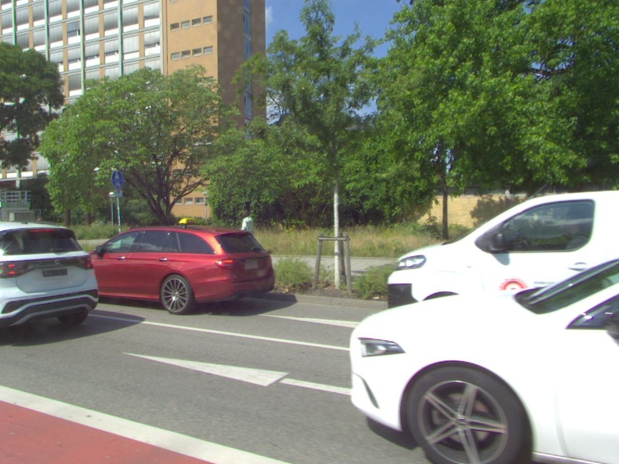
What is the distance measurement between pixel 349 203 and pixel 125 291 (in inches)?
819

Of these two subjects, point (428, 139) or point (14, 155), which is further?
point (14, 155)

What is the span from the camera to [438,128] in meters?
14.8

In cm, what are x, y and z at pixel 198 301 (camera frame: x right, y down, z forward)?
(-185, 111, 803)

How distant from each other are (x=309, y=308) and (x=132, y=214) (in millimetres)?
40349

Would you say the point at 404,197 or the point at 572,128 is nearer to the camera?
the point at 572,128

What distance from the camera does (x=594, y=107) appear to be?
18151mm

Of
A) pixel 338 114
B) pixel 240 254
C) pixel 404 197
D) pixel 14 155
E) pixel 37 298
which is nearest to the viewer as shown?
pixel 37 298

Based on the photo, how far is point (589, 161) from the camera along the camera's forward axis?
1680cm

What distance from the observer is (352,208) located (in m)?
29.3

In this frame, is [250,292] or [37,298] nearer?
[37,298]

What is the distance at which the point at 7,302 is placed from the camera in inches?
216

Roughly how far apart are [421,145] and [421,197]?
1311 centimetres

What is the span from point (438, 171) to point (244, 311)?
31.2 ft

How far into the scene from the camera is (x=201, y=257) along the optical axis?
808 cm

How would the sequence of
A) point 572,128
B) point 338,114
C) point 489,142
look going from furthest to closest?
1. point 572,128
2. point 489,142
3. point 338,114

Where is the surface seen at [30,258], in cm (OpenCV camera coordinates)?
(-362, 33, 598)

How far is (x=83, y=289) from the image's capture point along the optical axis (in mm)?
6620

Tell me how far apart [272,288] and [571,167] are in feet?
33.9

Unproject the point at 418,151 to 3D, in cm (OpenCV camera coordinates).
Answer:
(342, -251, 1639)

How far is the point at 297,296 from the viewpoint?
9.75m

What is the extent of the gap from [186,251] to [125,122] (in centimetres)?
1200

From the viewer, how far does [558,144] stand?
15956mm
